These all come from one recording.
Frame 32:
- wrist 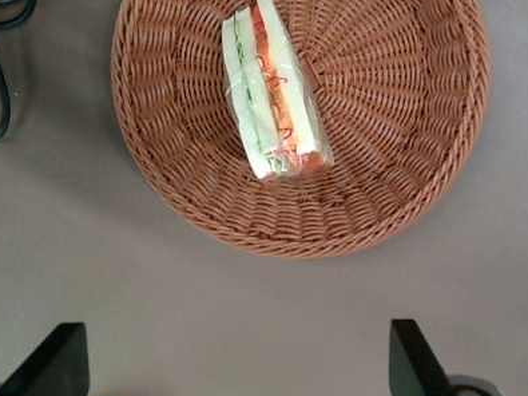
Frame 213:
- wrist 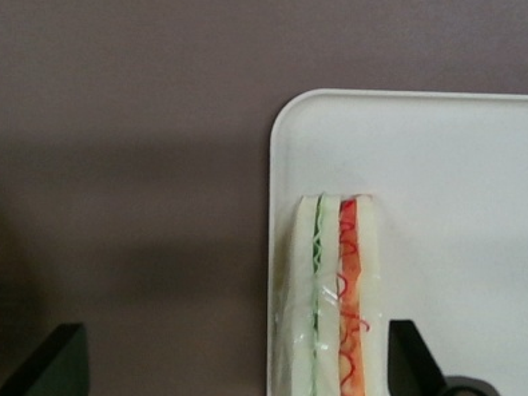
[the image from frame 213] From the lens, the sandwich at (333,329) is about 295 mm away.
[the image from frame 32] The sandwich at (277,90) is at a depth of 357 mm.
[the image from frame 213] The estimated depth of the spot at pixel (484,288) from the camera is 350 mm.
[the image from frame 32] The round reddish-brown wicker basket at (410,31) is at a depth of 408 mm.
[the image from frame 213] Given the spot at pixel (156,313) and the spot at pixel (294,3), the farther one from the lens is the spot at pixel (156,313).
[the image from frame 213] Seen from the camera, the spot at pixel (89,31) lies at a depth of 328 mm.
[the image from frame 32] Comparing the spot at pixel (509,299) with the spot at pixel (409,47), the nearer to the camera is the spot at pixel (409,47).
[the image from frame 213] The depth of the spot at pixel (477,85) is 319 mm.
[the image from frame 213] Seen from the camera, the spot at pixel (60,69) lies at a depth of 335 mm.
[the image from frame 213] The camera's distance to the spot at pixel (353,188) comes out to 340 mm.
